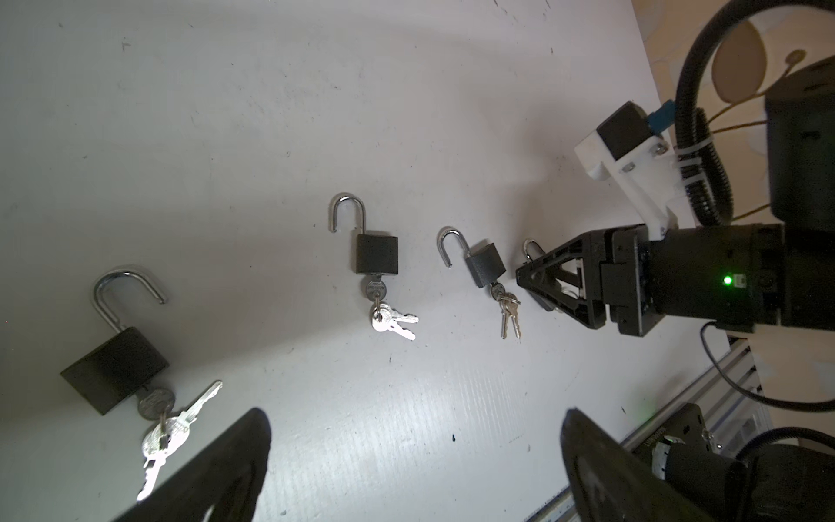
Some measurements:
<question>which way from the large padlock at pixel [113, 361] is the gripper in the image, left or right?</question>
<answer>right</answer>
<question>For the gripper to line itself up with the key at pixel [155, 403], does it need to move left or right?</question>
<answer>left</answer>
<question>Can you tell me whether moving the gripper 0.02 m forward would leave its fingertips short of the key at pixel [155, 403]?</question>
<answer>yes</answer>
